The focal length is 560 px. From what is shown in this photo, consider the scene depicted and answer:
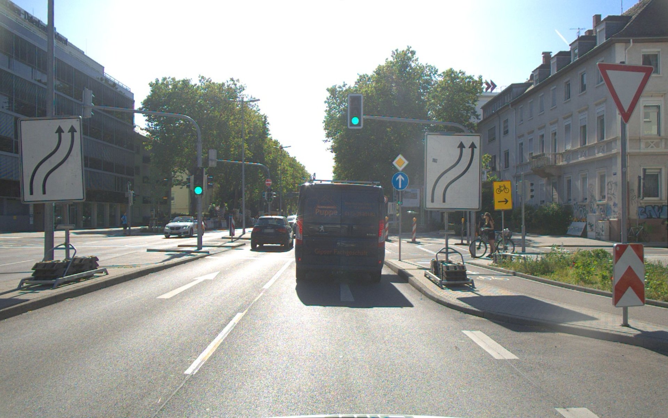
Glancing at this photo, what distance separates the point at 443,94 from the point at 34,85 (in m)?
43.1

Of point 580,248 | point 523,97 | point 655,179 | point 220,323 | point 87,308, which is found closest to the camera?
point 220,323

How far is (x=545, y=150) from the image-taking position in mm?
45689

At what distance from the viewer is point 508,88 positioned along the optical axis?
56.4m

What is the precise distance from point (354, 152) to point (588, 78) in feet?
99.0

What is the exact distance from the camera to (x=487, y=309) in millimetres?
8651

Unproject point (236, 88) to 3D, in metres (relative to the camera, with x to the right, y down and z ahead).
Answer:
(-13.35, -14.44, 73.06)

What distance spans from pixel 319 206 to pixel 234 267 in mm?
4832

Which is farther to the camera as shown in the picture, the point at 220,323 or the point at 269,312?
the point at 269,312

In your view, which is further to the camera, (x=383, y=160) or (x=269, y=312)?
(x=383, y=160)

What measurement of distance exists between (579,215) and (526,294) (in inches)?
1275

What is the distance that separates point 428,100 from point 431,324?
205 ft

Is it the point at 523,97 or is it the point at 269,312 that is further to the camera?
the point at 523,97

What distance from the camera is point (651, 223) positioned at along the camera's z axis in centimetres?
3379

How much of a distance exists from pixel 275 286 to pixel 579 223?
3248cm

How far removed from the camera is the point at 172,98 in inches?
2644

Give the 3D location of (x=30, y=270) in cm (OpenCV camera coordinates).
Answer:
(-854, 169, 1551)

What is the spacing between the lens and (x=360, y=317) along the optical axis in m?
8.12

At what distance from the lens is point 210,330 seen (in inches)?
283

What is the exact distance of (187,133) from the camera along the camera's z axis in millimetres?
66590

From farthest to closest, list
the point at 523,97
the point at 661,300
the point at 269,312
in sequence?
the point at 523,97 → the point at 661,300 → the point at 269,312

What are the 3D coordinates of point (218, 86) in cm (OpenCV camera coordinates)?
(-1587, -1487, 7370)

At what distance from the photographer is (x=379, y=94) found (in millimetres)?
63869
